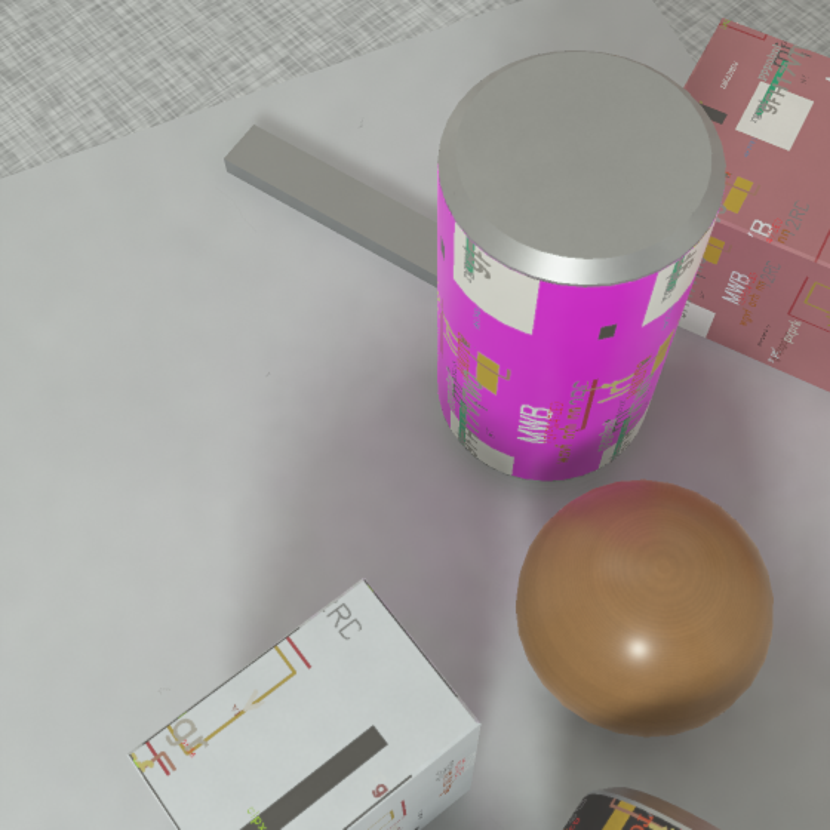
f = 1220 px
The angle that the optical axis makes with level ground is 65°.
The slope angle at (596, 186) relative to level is 0°.
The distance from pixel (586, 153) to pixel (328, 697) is 133 mm.
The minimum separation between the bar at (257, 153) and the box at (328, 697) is 127 mm.
